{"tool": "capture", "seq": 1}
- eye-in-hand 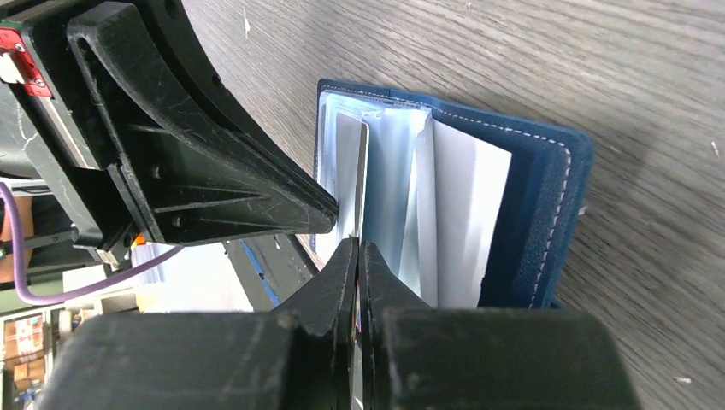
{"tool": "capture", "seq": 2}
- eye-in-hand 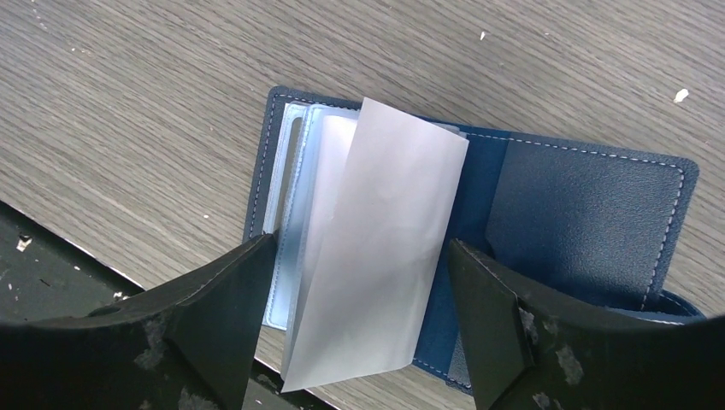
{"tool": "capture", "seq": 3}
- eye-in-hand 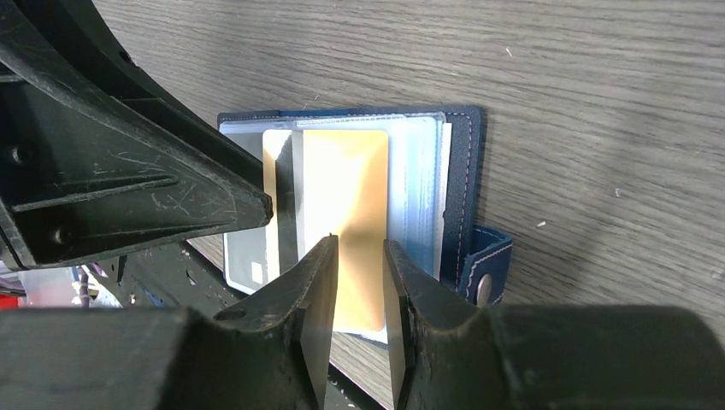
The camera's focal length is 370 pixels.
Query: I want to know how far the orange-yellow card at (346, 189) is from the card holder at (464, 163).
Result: 4.8 centimetres
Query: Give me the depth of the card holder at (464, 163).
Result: 13.2 centimetres
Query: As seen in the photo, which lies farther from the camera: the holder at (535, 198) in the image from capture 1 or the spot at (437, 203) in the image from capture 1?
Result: The spot at (437, 203) in the image from capture 1
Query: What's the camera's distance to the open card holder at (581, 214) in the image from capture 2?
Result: 12.6 centimetres
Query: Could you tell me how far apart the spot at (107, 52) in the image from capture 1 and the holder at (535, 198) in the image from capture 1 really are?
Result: 13.9 centimetres
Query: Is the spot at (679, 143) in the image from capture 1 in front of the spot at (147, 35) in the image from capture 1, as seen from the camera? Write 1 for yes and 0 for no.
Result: 1
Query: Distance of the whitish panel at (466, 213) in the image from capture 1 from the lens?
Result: 13.5 centimetres
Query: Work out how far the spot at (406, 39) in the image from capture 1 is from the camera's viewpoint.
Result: 15.6 centimetres
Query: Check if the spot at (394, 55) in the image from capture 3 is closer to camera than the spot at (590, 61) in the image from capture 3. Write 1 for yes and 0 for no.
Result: 0
